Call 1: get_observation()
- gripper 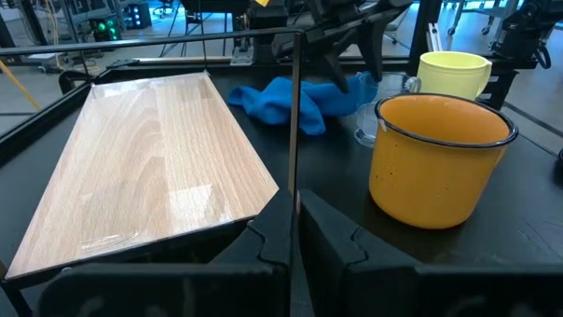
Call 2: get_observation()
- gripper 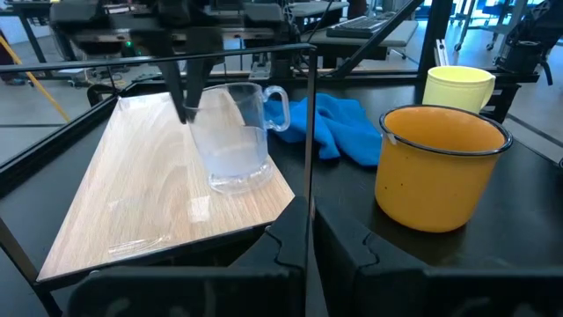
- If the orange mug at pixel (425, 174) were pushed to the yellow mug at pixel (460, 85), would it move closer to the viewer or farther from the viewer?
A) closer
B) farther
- B
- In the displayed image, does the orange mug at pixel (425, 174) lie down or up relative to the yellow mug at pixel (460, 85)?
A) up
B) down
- B
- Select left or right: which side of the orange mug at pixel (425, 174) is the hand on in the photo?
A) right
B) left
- B
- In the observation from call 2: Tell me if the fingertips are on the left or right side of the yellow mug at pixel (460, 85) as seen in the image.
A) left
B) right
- A
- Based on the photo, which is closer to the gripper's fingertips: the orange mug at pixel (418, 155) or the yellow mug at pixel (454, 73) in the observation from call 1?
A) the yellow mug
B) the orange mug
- B
